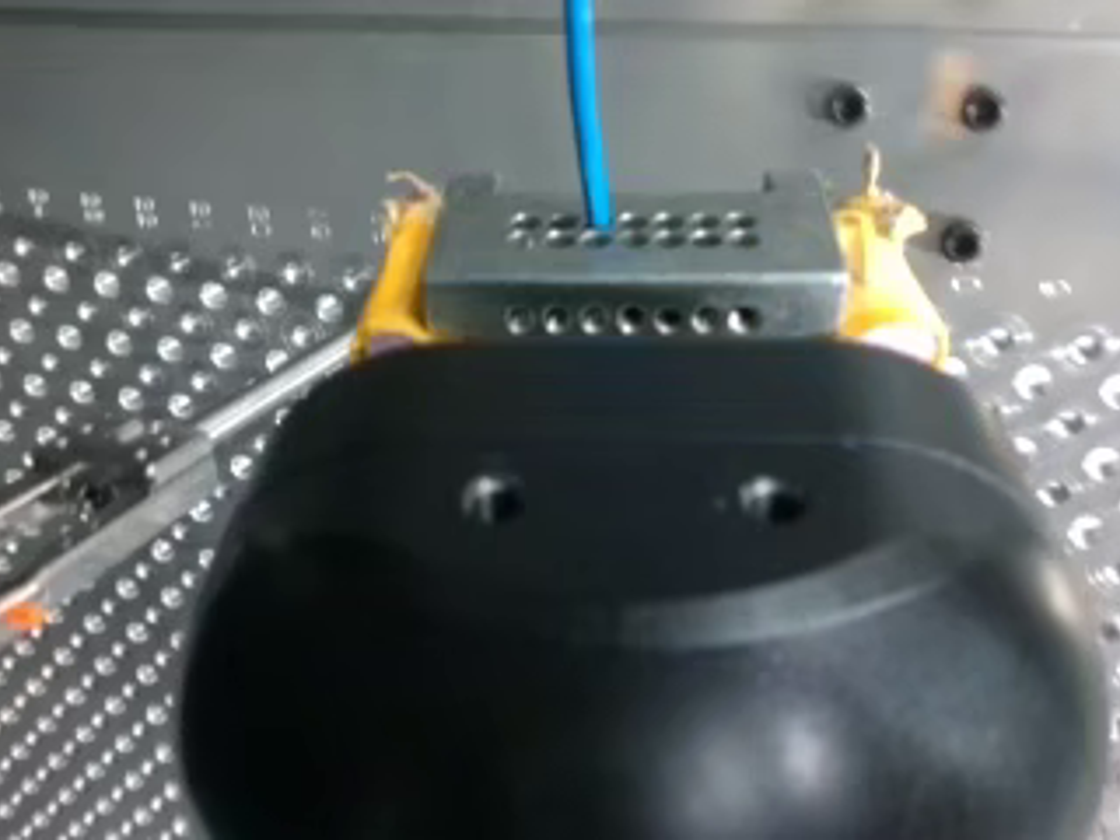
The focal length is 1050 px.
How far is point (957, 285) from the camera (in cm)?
26.0
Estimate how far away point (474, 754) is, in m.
0.080
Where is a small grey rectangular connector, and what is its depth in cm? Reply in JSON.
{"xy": [715, 264], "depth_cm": 14.3}
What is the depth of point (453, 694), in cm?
8.1
